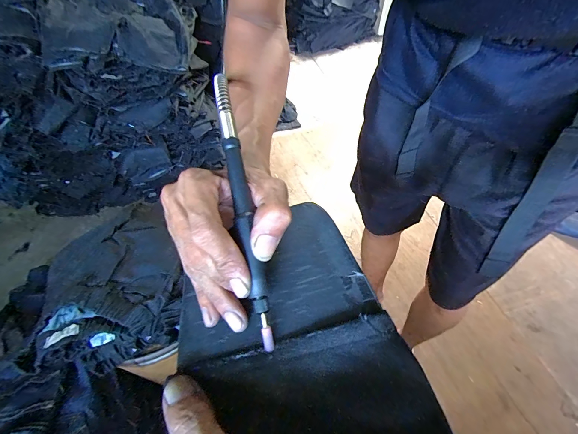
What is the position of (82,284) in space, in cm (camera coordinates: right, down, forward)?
(-37.7, 12.4, 51.2)

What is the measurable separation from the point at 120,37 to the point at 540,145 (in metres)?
1.16

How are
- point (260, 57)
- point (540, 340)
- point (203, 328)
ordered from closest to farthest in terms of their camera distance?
point (203, 328) → point (260, 57) → point (540, 340)

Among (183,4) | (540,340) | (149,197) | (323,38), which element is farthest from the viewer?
(323,38)

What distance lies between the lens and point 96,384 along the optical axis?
0.65 m

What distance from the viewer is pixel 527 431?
0.81 m

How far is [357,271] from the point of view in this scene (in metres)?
0.22

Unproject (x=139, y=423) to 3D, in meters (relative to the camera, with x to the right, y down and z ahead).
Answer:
(-0.367, 0.508, 0.689)

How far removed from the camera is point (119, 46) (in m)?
0.92

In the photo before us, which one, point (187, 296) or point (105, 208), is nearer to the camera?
point (187, 296)

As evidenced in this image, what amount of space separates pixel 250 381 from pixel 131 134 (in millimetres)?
1111

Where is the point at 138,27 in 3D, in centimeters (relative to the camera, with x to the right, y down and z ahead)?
(-51.4, -64.3, 95.4)

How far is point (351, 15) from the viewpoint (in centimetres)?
230.0

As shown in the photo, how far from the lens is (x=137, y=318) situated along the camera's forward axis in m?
0.47

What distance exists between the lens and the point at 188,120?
3.574 feet

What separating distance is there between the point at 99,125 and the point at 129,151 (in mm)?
125

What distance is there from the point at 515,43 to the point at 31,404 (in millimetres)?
1026

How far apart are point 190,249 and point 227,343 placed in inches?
2.82

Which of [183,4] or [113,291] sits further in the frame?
[183,4]

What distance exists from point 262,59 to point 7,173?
1820mm

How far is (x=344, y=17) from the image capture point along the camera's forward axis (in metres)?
2.28

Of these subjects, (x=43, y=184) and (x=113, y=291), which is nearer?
(x=113, y=291)

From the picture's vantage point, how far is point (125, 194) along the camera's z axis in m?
1.37
